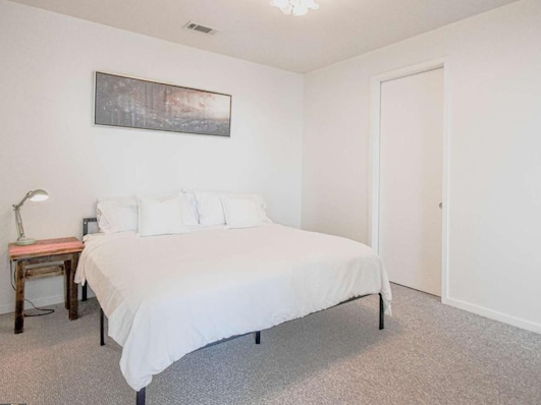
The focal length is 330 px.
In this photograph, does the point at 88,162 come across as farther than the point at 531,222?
Yes

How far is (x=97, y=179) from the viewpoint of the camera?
326 cm

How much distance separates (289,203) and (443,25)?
267 cm

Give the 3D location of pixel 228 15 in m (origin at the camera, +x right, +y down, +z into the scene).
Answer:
(-0.36, -1.65, 2.93)

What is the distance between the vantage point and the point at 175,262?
6.70ft

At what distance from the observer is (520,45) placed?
8.32 feet

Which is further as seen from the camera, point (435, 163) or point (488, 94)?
point (435, 163)

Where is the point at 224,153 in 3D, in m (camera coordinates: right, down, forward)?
(-0.54, -0.59, 4.01)

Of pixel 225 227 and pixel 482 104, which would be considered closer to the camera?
pixel 482 104

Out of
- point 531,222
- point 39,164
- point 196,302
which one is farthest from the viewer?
point 39,164

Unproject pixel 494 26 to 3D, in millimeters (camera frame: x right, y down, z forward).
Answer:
(1866, -1463, 2675)

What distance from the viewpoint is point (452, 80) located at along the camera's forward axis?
9.77 feet

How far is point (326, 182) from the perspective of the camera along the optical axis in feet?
14.3

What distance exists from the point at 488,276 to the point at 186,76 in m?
3.55

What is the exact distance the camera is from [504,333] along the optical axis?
2.50 m

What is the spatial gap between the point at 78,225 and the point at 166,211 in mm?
840

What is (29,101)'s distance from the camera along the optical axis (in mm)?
2939

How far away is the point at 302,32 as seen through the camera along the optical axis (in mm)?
3227

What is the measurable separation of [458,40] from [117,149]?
11.0 ft

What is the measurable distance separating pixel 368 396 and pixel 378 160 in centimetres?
261

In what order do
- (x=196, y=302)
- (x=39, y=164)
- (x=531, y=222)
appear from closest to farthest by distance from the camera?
(x=196, y=302) → (x=531, y=222) → (x=39, y=164)

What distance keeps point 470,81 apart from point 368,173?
1.36 metres

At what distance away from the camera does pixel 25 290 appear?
3.03 metres
